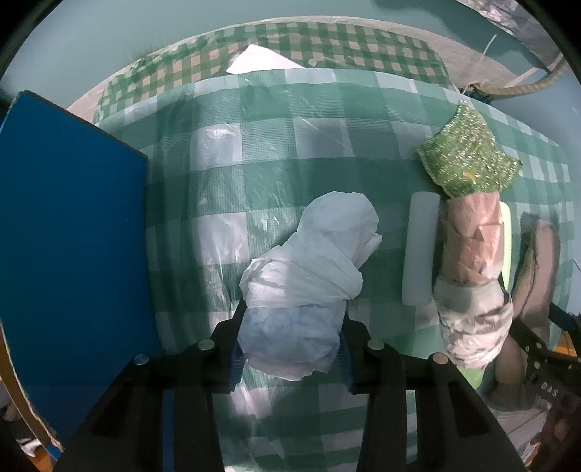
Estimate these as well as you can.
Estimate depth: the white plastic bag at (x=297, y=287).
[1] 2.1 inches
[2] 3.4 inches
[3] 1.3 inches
[2]

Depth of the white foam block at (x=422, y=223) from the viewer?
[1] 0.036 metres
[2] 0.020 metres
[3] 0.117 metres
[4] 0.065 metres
[3]

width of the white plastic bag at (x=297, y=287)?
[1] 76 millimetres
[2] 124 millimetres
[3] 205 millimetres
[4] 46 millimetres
[4]

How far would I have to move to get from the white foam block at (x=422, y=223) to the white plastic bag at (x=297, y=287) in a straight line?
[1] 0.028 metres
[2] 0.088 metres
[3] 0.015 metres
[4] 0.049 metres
[2]

